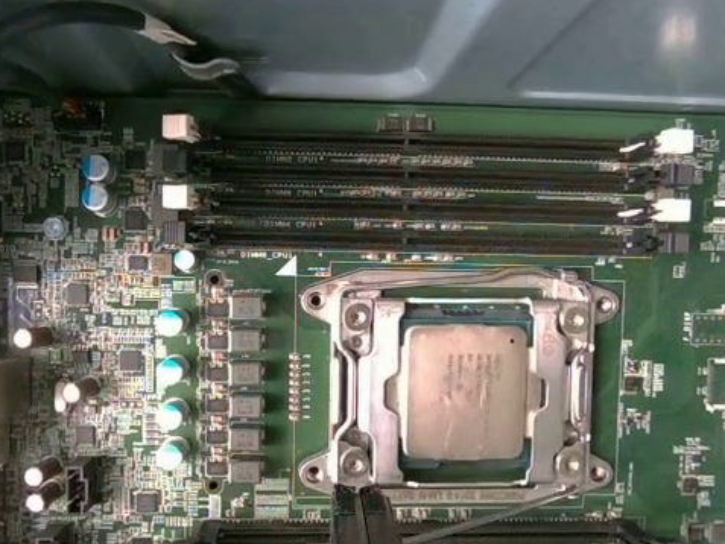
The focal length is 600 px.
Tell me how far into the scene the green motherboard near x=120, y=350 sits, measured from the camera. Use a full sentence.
The estimated depth of the green motherboard near x=120, y=350 from the camera is 0.19 metres.
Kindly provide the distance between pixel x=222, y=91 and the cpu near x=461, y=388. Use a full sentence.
Taking depth into account, pixel x=222, y=91 and the cpu near x=461, y=388 are 0.12 metres apart.
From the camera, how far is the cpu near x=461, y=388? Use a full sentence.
The camera's distance to the cpu near x=461, y=388 comes out to 0.19 metres.
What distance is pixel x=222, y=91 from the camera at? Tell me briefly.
Pixel x=222, y=91 is at a depth of 0.19 metres.
